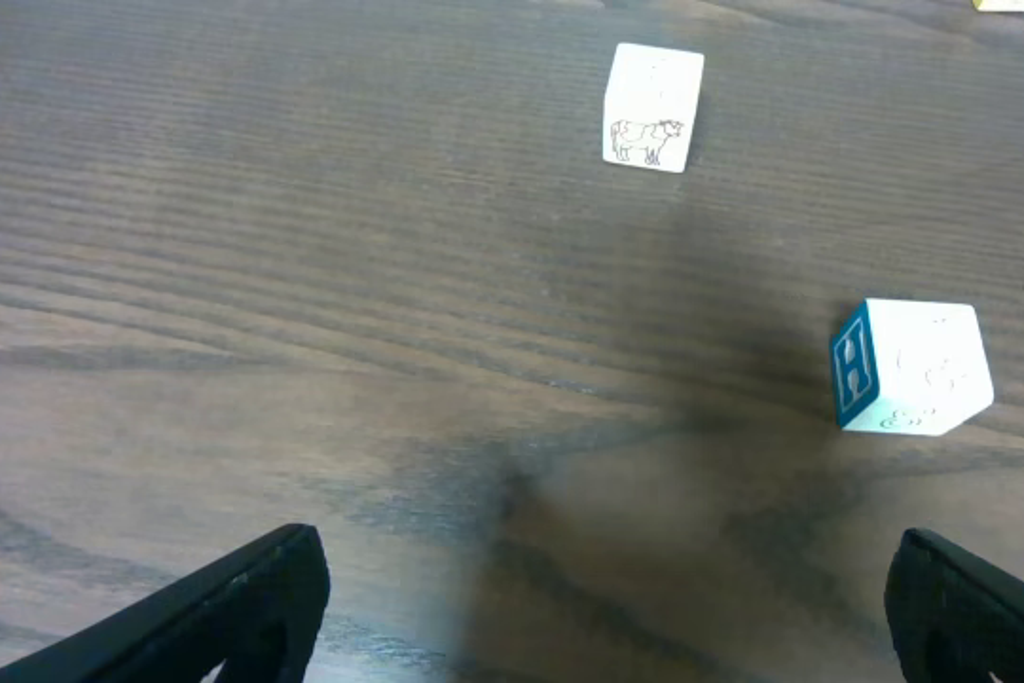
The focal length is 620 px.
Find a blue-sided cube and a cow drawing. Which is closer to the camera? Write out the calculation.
Blue-sided cube: pixel (852, 350), depth: about 17.9 cm
Cow drawing: pixel (632, 135), depth: about 21.4 cm
Depths: 17.9 < 21.4
Closer: blue-sided cube
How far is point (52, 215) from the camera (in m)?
0.21
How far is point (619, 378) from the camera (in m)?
0.19
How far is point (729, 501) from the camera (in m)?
0.18
